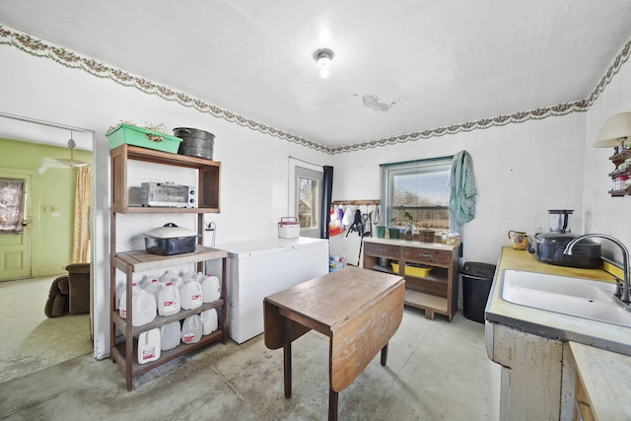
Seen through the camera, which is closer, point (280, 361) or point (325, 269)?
point (280, 361)

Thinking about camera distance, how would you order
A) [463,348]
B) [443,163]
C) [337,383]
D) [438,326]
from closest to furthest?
[337,383], [463,348], [438,326], [443,163]

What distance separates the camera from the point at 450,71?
1847 millimetres

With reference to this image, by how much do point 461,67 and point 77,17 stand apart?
101 inches

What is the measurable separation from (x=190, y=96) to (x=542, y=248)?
11.1 feet

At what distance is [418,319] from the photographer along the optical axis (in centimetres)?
269

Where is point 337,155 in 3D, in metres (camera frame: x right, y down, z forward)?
(0.39, -0.97, 4.14)

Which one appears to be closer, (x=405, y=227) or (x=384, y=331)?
(x=384, y=331)

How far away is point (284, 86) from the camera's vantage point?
6.94 ft

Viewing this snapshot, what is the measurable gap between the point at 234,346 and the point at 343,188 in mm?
2771

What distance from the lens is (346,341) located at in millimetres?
1241

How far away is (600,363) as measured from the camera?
2.33 feet

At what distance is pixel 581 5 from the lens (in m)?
1.23

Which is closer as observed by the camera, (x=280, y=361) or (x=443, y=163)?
(x=280, y=361)

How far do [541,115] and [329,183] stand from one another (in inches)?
106

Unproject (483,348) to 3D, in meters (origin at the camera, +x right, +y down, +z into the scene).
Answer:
(1.55, 1.27, 2.17)

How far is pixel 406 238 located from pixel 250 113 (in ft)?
8.29

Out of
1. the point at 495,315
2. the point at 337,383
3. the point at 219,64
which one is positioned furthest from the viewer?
the point at 219,64

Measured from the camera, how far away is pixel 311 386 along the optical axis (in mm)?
1687

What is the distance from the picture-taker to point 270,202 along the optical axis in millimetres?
3184

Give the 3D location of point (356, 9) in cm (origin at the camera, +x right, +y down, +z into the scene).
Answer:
(22, -109, 128)

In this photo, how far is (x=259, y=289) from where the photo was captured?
7.45ft

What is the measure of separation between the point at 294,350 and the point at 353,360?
101 centimetres
